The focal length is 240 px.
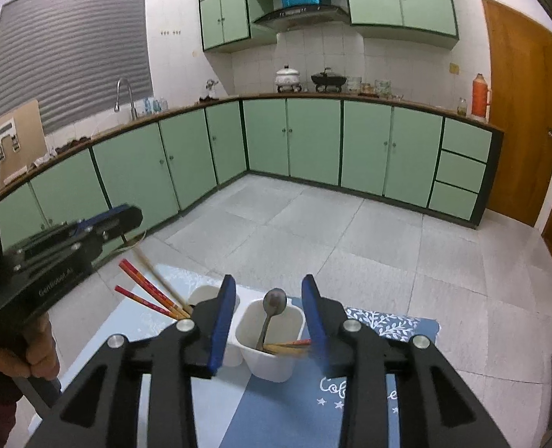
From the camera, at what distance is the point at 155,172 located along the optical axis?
1398mm

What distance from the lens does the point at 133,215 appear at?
16.1 cm

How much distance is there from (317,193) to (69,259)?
6.117ft

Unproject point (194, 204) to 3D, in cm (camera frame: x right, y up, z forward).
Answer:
(-67.6, 16.5, 185.7)

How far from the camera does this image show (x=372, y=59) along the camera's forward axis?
1.538 m

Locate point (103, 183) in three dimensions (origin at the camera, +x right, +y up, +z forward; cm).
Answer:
(-104.0, 24.9, 111.9)

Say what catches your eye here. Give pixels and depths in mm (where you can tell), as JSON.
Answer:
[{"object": "metal spoon", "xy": [274, 306], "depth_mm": 269}, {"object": "blue mat", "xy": [290, 426]}]

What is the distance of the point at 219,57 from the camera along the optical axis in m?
2.090

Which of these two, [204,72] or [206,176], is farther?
[204,72]

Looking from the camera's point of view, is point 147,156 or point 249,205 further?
point 249,205

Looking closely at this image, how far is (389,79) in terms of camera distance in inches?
61.33

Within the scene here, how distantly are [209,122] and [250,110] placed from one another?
42.3cm

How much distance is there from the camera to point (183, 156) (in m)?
1.563

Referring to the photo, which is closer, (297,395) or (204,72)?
(297,395)

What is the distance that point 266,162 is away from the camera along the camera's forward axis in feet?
6.953

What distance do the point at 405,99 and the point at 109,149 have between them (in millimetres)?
2246

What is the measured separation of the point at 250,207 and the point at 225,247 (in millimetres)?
457

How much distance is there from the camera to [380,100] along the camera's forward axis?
4.272ft
